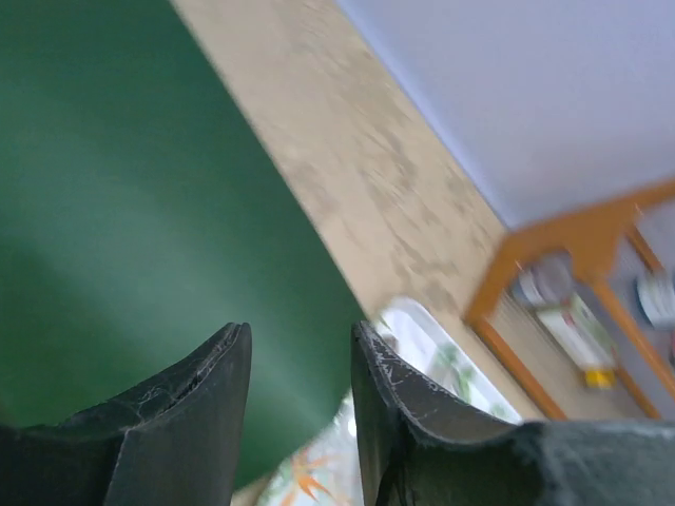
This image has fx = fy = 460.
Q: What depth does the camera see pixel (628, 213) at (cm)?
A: It's about 54 centimeters away.
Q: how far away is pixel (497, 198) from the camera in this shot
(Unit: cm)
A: Roughly 70 centimeters.
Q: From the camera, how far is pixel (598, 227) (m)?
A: It's 0.55 meters away.
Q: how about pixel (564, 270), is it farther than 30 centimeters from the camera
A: Yes
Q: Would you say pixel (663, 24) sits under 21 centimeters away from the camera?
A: No
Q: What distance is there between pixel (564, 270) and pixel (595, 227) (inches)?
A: ~3 inches
